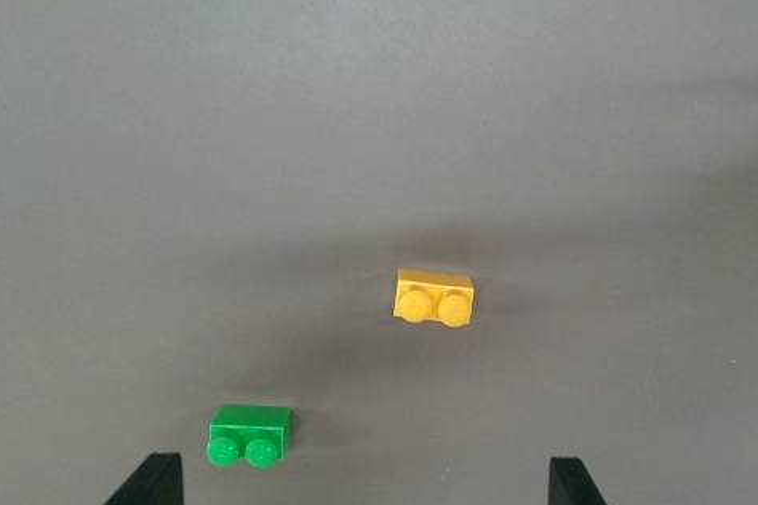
1. Turn the image a quarter turn anticlockwise: which of the green brick at (248,432) or the yellow block at (429,296) is then nearer the left-hand edge? Answer in JSON.
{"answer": "the yellow block"}
2. If the green brick at (248,432) were nudged slightly to the left in the image, would the gap between it and the yellow block at (429,296) in the photo shrink? Answer in JSON.
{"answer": "no"}
3. Knock the green brick at (248,432) into the yellow block at (429,296): which way does the yellow block at (429,296) go on camera, left or right? Answer in JSON.
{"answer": "right"}
4. In image coordinates where y increases downward, which object has the smaller y value: the yellow block at (429,296) or the green brick at (248,432)? Answer in JSON.
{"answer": "the yellow block"}
